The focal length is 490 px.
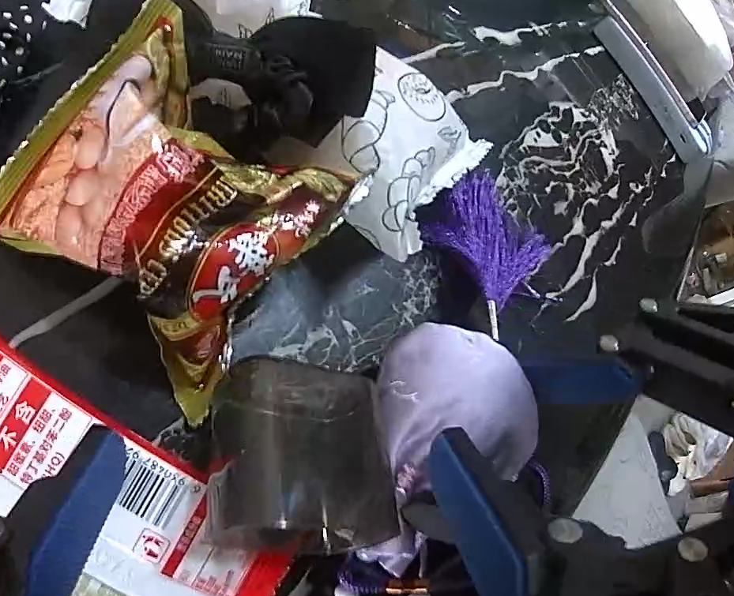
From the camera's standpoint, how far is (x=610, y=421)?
0.25m

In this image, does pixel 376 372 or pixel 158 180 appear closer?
pixel 158 180

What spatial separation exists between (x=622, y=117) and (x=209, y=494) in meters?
0.43

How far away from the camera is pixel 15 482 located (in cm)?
11.1

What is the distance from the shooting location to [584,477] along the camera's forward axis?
0.23 meters

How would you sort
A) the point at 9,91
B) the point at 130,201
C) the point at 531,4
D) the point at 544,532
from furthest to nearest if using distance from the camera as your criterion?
the point at 531,4 > the point at 9,91 > the point at 130,201 > the point at 544,532

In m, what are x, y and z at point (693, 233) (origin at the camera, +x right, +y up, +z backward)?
(0.300, 0.057, -0.368)

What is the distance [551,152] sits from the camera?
0.29 meters

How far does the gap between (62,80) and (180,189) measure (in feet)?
0.34

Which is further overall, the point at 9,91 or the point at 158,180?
the point at 9,91

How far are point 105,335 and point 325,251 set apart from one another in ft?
0.29

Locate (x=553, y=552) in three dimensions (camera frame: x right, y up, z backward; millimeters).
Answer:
(34, -43, -72)

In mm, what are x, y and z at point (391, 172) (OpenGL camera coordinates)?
(9, 41, -158)

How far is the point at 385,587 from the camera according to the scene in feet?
0.52

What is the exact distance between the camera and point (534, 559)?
2.81 inches

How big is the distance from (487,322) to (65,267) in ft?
0.58

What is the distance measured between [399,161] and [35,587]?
0.503 feet

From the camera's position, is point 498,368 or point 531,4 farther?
point 531,4

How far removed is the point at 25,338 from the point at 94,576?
0.08 metres

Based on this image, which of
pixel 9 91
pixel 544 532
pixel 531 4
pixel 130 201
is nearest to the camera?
pixel 544 532

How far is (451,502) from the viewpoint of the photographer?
10.2cm

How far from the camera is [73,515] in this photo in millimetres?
75

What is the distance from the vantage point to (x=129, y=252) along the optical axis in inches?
4.54
